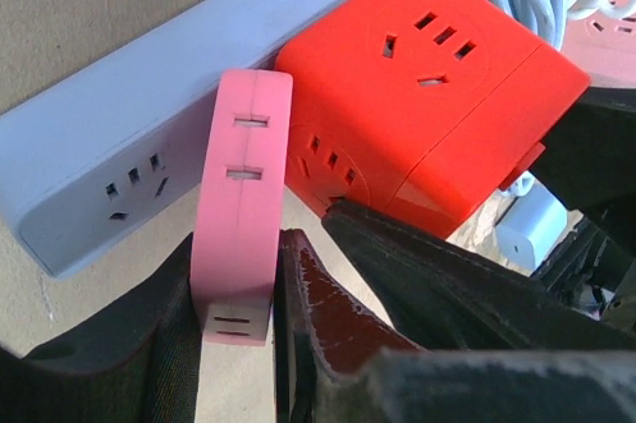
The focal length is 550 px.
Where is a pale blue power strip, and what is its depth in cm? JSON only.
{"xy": [86, 159], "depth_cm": 11.9}
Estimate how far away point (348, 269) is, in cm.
27.6
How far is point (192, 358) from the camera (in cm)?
10.1
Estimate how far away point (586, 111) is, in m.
0.15
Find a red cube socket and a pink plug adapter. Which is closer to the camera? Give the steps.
Red cube socket: at (437, 92), depth: about 12.9 cm
Pink plug adapter: at (239, 205), depth: about 10.6 cm
Compare the depths: 10.6 < 12.9
Closer to the camera: pink plug adapter
